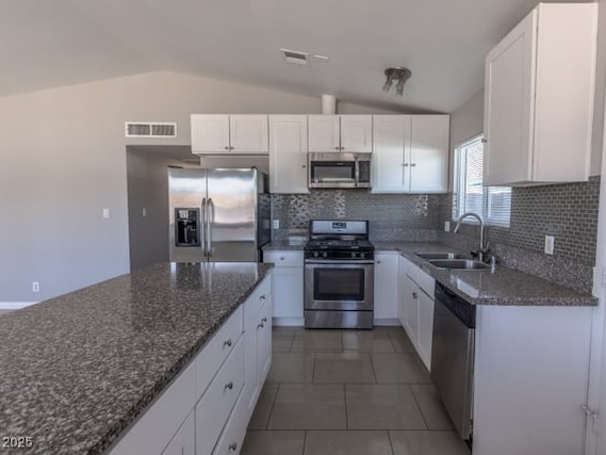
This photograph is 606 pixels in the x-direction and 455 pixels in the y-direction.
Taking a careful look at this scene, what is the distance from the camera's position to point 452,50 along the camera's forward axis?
2.28 meters

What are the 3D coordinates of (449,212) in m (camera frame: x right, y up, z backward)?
(1.62, 0.16, -3.61)

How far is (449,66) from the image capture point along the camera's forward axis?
8.27ft

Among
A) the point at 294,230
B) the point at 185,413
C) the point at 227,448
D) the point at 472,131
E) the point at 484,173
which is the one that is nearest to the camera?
the point at 185,413

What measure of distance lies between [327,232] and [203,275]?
2112 millimetres

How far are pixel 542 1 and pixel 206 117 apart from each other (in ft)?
10.1

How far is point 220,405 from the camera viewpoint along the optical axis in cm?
135

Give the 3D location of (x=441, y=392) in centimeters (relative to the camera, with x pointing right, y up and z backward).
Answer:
(86, -102, -203)

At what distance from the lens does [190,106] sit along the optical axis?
4095 mm

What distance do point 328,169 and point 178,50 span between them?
189 centimetres

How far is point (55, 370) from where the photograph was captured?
2.89ft

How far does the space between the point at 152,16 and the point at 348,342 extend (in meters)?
3.24

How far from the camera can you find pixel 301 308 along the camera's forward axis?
3517 millimetres

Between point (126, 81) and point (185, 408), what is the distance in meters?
4.26

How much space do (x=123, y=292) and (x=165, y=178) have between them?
4163 mm

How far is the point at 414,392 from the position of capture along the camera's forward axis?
231cm

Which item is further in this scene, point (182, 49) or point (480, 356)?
point (182, 49)

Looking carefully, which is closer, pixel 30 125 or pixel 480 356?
pixel 480 356

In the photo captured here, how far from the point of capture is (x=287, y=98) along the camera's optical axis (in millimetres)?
4041

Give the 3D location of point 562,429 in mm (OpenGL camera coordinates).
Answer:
(1271, -988, -1592)

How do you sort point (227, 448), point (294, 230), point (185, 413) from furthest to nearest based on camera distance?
point (294, 230) > point (227, 448) > point (185, 413)

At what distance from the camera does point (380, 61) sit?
267cm

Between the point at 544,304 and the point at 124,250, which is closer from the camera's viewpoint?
the point at 544,304
